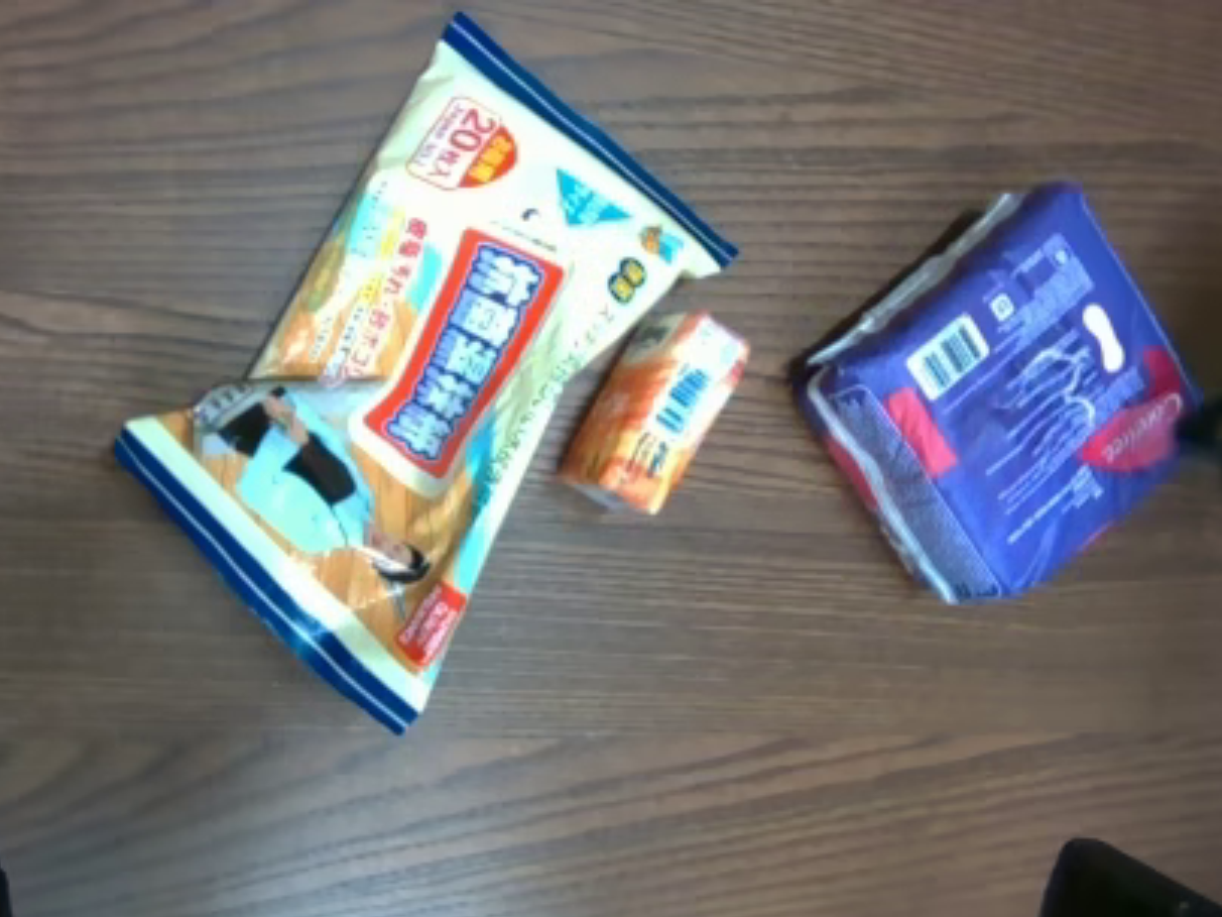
Q: I need the width of the purple packet. Measure in m. Leave out the unit.
A: 0.131
Q: distance camera the purple packet
Measure in m. Leave out the unit.
A: 0.380
